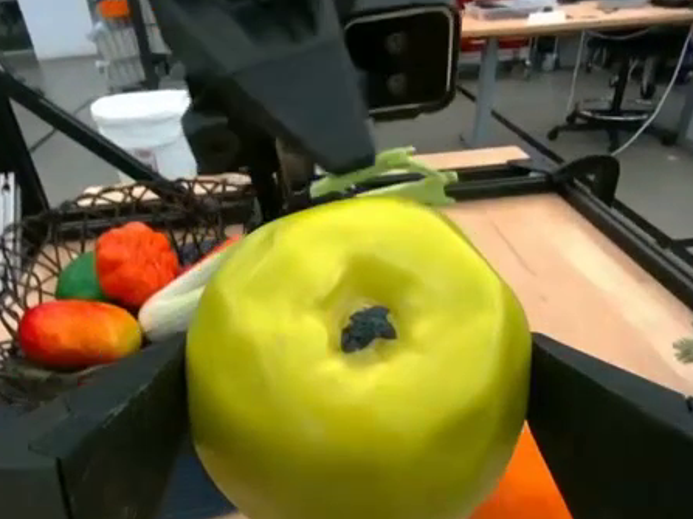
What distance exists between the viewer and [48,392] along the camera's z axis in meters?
0.311

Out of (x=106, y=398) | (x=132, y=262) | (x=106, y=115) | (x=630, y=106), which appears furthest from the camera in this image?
(x=630, y=106)

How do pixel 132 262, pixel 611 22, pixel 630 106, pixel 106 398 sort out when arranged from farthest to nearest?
pixel 630 106 → pixel 611 22 → pixel 132 262 → pixel 106 398

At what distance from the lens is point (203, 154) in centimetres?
18.6

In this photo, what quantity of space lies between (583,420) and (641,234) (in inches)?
23.18

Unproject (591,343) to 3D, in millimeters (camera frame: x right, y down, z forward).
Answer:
(221, 76, 473)

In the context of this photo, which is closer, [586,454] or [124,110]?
[586,454]

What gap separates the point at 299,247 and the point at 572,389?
53mm

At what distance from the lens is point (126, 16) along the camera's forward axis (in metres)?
2.240

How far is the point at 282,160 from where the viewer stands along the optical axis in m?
0.195

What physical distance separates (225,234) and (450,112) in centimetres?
342.9

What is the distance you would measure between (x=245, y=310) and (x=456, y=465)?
44 millimetres

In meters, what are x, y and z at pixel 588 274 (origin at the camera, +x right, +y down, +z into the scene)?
(0.259, 0.017, 0.564)

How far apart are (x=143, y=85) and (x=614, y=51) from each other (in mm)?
2519

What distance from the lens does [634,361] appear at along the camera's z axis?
1.480 feet

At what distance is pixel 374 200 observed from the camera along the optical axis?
10.1 cm

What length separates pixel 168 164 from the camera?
2.294 m

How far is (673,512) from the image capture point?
68mm

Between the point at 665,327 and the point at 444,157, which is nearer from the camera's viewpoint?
the point at 665,327

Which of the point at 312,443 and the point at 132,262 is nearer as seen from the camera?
the point at 312,443

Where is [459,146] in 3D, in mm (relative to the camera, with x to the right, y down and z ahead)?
(692, -703, 3201)

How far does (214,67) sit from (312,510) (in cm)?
10.3

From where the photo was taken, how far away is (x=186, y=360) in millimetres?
93
